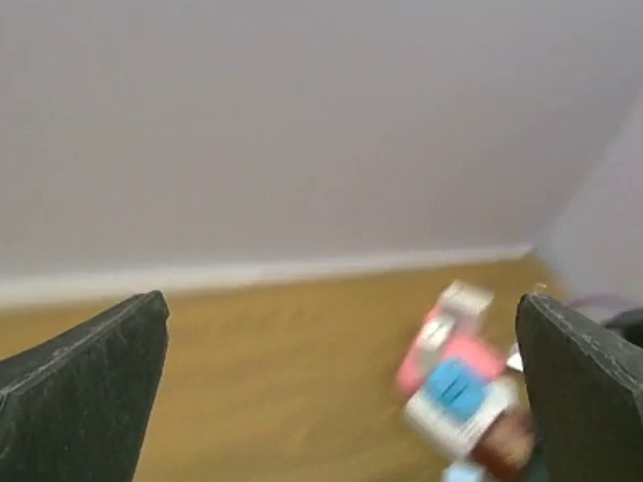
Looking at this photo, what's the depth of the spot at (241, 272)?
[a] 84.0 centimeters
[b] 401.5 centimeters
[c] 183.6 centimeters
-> a
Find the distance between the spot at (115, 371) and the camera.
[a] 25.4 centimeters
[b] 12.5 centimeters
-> b
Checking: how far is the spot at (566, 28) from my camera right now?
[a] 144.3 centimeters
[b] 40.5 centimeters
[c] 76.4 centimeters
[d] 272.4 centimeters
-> c
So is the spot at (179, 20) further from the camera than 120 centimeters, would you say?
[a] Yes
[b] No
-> b
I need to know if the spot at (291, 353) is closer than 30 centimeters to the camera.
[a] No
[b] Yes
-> a
